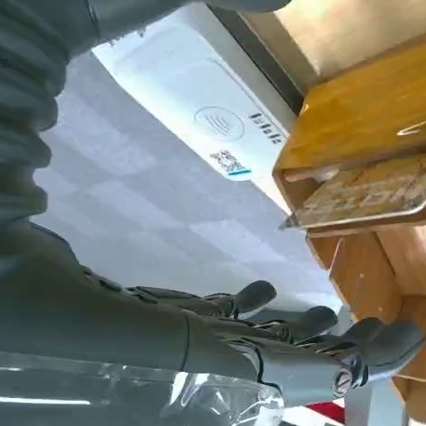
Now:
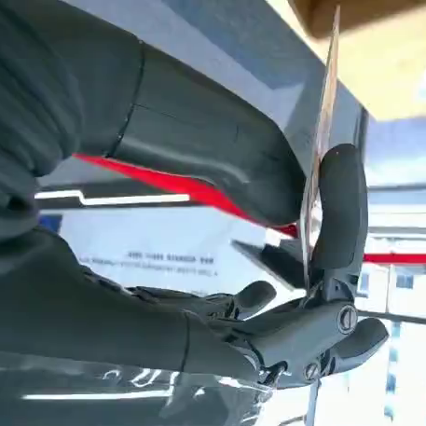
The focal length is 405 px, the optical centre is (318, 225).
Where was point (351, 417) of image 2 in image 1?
out of view
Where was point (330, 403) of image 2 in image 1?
out of view
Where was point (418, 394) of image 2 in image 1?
out of view
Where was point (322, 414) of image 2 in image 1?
out of view
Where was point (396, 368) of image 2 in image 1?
out of view
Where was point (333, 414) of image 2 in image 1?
out of view
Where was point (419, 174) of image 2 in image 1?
out of view
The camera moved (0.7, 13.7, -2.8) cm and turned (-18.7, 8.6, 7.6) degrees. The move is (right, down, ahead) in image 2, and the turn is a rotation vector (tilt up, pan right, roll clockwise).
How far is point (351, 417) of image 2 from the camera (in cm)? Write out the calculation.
In image 1: out of view, so can't triangulate
Depth by eye ≈ 363.1 cm
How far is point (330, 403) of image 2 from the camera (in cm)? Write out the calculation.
In image 1: out of view, so can't triangulate
Depth by eye ≈ 373.3 cm
